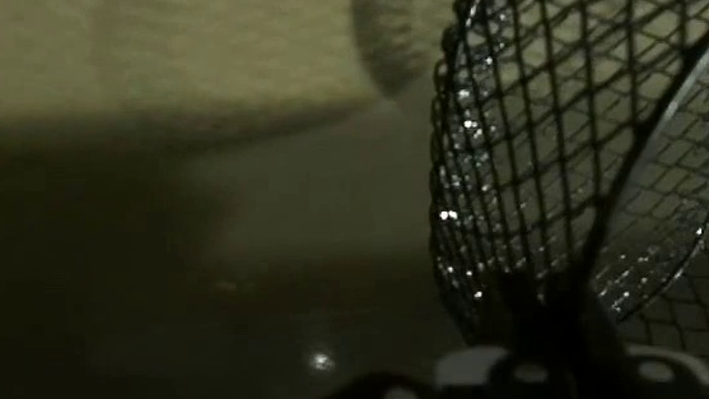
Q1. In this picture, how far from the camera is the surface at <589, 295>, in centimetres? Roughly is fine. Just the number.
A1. 15

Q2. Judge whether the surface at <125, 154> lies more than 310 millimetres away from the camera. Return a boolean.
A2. True

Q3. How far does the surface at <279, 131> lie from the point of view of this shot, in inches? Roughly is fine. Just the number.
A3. 16

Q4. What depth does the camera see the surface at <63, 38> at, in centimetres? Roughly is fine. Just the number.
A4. 35

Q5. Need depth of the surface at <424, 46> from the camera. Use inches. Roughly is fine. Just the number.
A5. 15

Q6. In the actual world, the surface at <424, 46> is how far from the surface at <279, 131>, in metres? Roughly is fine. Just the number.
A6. 0.07

